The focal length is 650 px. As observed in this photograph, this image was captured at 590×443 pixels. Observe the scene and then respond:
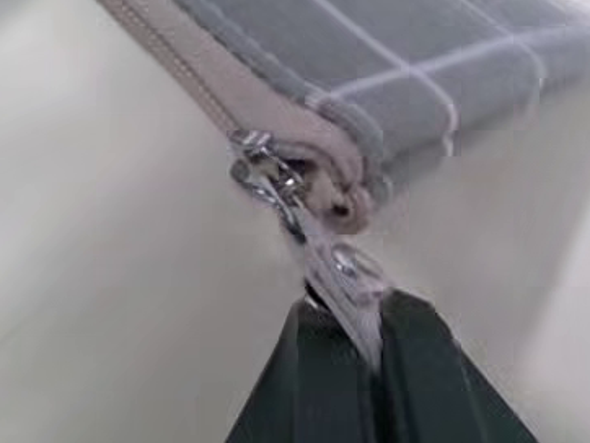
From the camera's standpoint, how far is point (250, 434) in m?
0.065

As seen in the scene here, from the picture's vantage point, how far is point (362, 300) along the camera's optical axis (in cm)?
7.8

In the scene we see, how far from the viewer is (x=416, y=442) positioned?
60 millimetres

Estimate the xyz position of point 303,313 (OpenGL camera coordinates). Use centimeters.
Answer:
(0.1, -1.1, -7.8)

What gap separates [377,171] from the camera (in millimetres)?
88

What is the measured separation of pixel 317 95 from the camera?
0.089 m

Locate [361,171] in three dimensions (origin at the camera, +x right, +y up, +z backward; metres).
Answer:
(0.009, 0.006, -0.085)

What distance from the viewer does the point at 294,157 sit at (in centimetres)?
8.3

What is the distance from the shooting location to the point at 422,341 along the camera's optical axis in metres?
0.072

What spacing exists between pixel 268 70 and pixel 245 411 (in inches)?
1.85

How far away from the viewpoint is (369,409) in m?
0.065

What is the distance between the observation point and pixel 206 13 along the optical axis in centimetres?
9.9

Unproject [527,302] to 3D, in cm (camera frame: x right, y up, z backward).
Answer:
(4.4, -1.5, -12.1)
